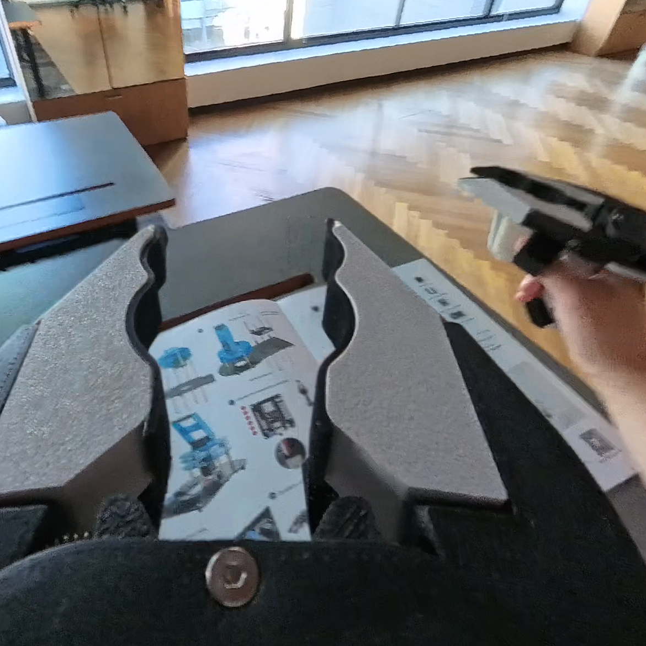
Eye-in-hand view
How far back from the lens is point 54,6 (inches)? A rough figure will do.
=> The camera is 76 inches from point 54,6.
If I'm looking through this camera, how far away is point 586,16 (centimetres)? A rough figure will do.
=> Somewhere near 510 centimetres.
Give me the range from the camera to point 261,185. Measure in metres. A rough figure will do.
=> 2.62 metres, roughly.
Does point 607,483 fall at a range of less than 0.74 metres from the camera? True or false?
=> true
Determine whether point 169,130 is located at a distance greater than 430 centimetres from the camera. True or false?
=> false
